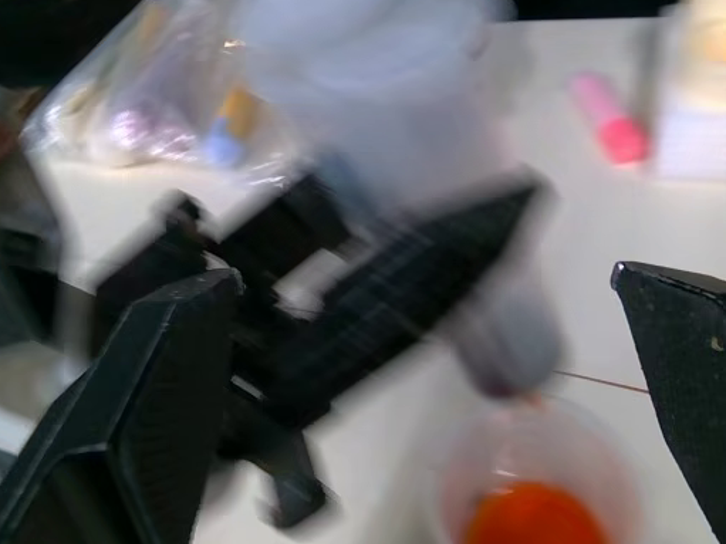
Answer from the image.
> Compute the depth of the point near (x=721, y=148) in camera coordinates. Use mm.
351
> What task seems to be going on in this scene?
Robot grippers seem to be handling cups or containers on a white table.
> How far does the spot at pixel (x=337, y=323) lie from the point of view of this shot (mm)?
115
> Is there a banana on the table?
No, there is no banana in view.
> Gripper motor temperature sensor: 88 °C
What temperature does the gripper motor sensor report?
The gripper motor sensor reports 88 °C.
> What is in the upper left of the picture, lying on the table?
It is a clear plastic bag with several items inside.
